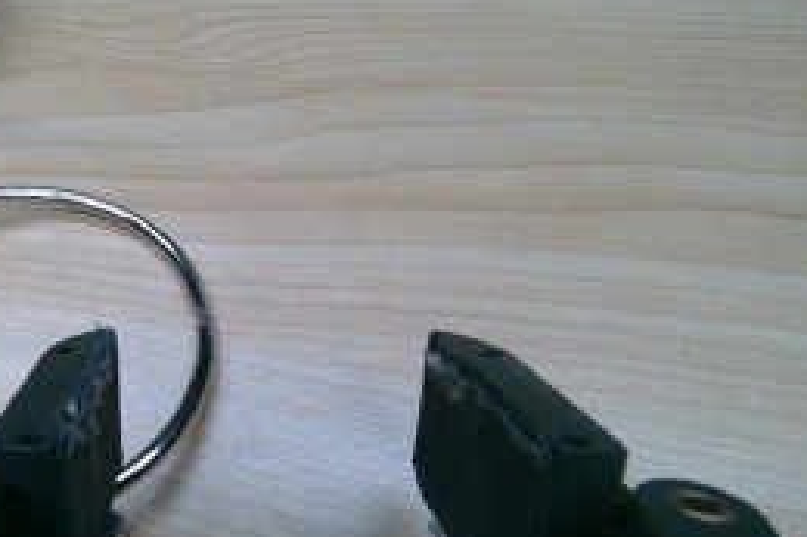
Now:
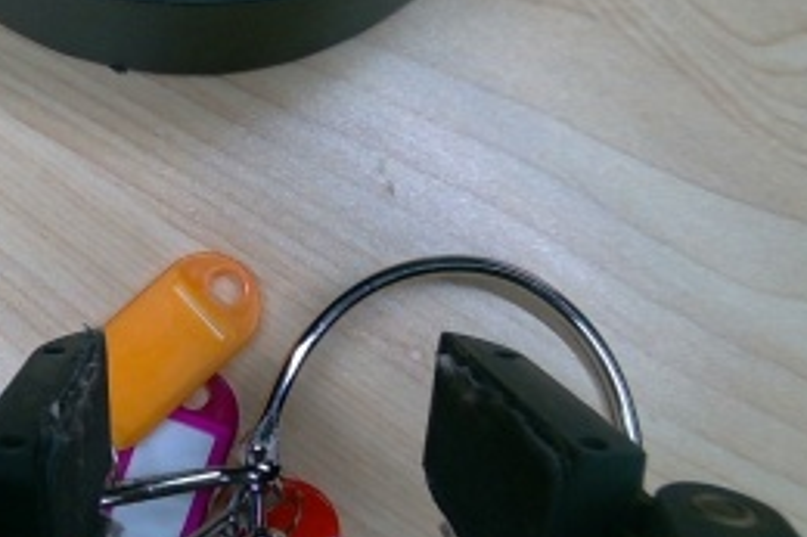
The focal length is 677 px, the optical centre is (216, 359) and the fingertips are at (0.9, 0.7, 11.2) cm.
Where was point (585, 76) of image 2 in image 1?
[63, 92]
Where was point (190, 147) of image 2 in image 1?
out of view
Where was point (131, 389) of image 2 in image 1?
out of view
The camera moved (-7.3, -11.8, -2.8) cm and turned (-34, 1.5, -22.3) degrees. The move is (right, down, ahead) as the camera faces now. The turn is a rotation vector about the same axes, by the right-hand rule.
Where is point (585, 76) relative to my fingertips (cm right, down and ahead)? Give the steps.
Same point in image 1: (63, 92)
Lens distortion: small
Corrected for the turn = (63, 92) rotated by (34, -1.5, 22.3) degrees = (240, -710)
Disparity in y = -710 − 76 = -786 px
Pixels from centre = -710 − 359 = -1069 px
Depth = (focal length × move down − pixels from centre × move ahead) / disparity = (677 × (-11.8) − (-1069) × (-2.8)) / (-786) = (-7988.6 − 2993.2) / (-786) = -10981.8 / (-786) = 14.0 cm
Right of the camera = (x − centre x) × depth / focal length = (585 − 216) × 14.0 / 677 = 7.6 cm
Down from the camera = (y − centre y) × depth / focal length = (76 − 359) × 14.0 / 677 = -5.9 cm
Offset = (right, down, depth) − fingertips = (7.6, -5.9, 14.0) − (0.9, 0.7, 11.2) = (6.7, -6.6, 2.8) cm
Between the fingers? no
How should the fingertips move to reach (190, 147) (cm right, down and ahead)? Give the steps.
Same point in image 1: out of view, so can't triangulate
Depth by eye ≈ 13.7 cm
Right of the camera = (x − centre x) × depth / focal length = (190 − 216) × 13.7 / 677 = -0.5 cm
Down from the camera = (y − centre y) × depth / focal length = (147 − 359) × 13.7 / 677 = -4.3 cm
Offset = (right, down, depth) − fingertips = (-0.5, -4.3, 13.7) − (0.9, 0.7, 11.2) = (-1.4, -5.0, 2.5) cm
Between the fingers? no
